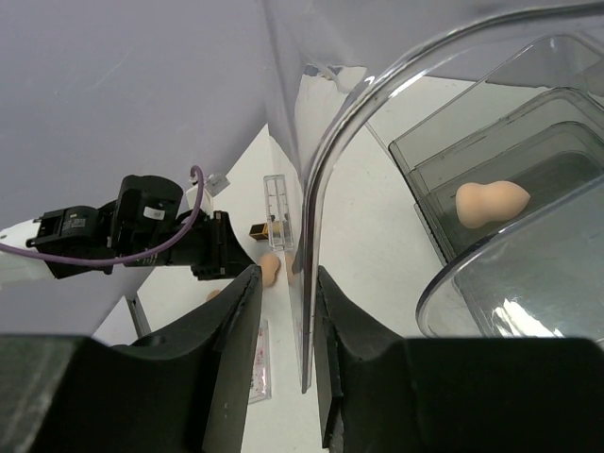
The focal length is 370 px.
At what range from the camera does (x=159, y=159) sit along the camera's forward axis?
832 mm

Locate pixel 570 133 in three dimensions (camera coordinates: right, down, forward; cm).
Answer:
(30.9, -11.4, 42.1)

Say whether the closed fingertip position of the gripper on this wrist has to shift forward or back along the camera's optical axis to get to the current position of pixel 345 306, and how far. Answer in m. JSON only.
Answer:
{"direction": "back", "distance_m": 0.049}

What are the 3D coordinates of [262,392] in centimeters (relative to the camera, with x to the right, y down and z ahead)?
(-5.6, 22.8, 52.4)

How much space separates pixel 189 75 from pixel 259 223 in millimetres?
368

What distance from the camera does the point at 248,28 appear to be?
822mm

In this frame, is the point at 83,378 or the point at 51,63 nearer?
the point at 83,378

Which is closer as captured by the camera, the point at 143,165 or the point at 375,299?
the point at 375,299

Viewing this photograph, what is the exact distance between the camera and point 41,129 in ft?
2.278

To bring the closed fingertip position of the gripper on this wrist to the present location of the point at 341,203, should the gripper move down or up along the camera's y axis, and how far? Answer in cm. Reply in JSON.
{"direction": "up", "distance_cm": 6.4}

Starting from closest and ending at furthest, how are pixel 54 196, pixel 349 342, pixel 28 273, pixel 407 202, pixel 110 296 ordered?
pixel 349 342, pixel 28 273, pixel 407 202, pixel 54 196, pixel 110 296

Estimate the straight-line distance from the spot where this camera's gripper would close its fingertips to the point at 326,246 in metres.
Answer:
0.440

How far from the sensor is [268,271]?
0.618m

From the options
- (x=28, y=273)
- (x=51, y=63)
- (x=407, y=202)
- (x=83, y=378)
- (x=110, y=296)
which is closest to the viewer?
(x=83, y=378)

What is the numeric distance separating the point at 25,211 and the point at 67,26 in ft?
1.189

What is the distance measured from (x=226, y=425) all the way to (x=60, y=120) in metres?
0.811

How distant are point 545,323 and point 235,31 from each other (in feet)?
2.616

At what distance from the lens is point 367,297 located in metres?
0.498

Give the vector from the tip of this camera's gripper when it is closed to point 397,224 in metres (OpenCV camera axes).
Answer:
(0.142, -0.028, 0.376)

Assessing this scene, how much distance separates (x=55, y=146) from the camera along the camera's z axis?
71.6cm

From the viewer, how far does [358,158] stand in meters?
0.638

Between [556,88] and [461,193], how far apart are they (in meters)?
0.244

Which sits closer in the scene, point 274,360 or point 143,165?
point 274,360

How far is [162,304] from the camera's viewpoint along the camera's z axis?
0.791 m

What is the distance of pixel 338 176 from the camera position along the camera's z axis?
0.648 metres

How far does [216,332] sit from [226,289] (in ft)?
0.109

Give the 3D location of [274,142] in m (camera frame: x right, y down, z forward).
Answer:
(-0.062, -0.198, 0.813)
